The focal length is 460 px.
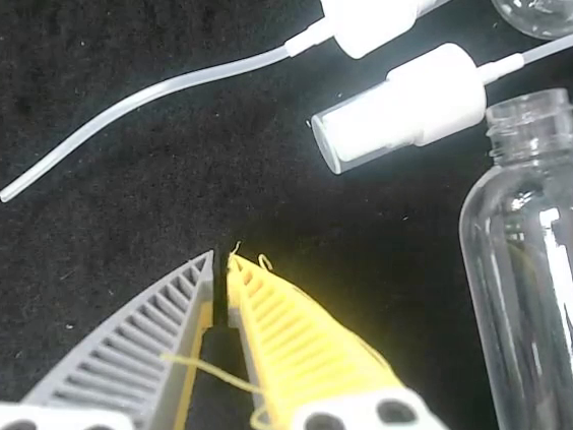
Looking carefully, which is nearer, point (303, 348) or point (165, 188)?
point (303, 348)

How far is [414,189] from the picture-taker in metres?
0.169

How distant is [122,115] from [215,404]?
0.114 meters

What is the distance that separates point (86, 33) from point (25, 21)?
0.023 meters

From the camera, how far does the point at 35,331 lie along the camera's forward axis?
6.56 inches

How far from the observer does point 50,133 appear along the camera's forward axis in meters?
0.164

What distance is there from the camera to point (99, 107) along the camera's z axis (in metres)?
0.164

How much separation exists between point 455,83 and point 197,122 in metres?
0.087

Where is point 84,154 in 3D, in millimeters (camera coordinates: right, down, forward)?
(-73, -22, 164)

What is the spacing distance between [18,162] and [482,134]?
0.548 feet

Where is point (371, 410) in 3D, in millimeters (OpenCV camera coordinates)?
(13, 31, 76)

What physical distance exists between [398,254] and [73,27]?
145 millimetres

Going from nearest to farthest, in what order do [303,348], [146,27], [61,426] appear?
[61,426]
[303,348]
[146,27]

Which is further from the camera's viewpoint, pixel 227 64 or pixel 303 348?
pixel 227 64

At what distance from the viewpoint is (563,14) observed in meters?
0.155

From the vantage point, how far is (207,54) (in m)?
0.163

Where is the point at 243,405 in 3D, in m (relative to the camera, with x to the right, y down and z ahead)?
(-0.017, 0.072, 0.179)

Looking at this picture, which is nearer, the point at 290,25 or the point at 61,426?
the point at 61,426

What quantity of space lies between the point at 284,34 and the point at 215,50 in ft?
0.084

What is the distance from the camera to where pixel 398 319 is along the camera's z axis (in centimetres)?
17.2

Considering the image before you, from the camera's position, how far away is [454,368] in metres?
0.174

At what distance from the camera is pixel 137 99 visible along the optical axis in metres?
0.163

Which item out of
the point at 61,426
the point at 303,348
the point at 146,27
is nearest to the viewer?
the point at 61,426
